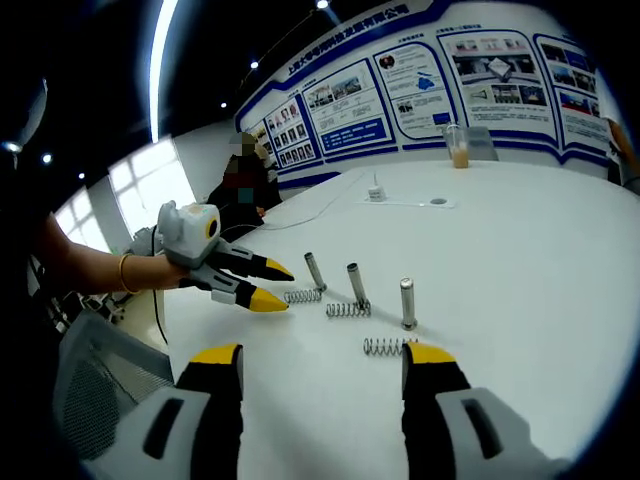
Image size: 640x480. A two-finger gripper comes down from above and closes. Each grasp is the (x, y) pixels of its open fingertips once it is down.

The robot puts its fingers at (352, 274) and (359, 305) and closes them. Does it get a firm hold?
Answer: Yes

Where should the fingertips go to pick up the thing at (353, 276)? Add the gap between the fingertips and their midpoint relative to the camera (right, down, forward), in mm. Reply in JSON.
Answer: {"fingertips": [[350, 296], [363, 280]], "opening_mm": 29, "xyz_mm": [38, 46, 230]}

